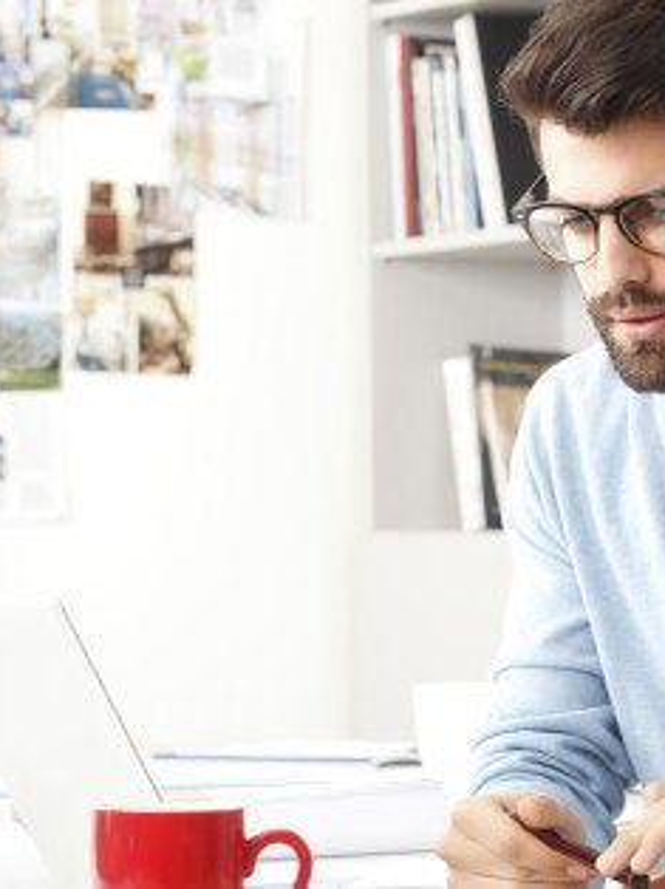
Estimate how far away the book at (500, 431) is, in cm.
399.2
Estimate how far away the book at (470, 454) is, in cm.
399.6
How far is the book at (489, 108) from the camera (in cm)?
387.1
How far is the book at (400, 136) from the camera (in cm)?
400.4
